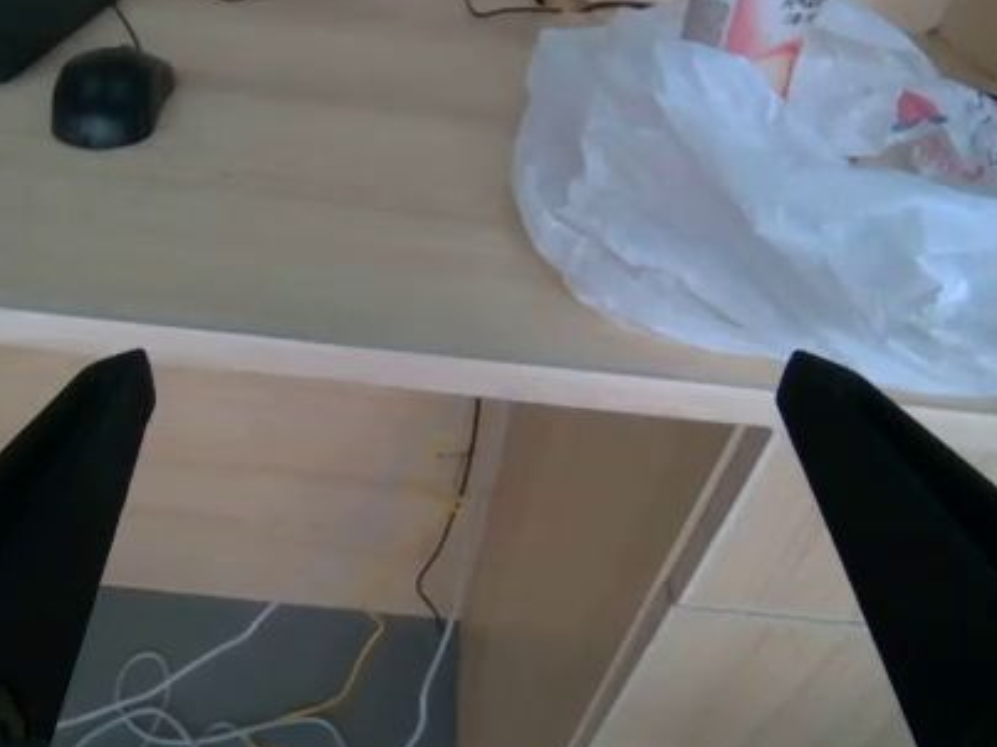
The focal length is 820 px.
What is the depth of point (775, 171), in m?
0.26
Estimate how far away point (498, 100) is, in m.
0.49
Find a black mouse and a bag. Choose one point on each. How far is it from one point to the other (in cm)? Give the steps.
Black mouse: pixel (112, 82), depth ~ 40.2 cm
Bag: pixel (849, 221), depth ~ 25.1 cm
Gap in the image plane ~ 30.5 cm
Depth gap = 40.2 - 25.1 = 15.1 cm
Total distance = sqrt(gap in the image plane**2 + depth gap**2) = sqrt(30.5**2 + 15.1**2) = 34.0 cm
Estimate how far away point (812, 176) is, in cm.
25.7
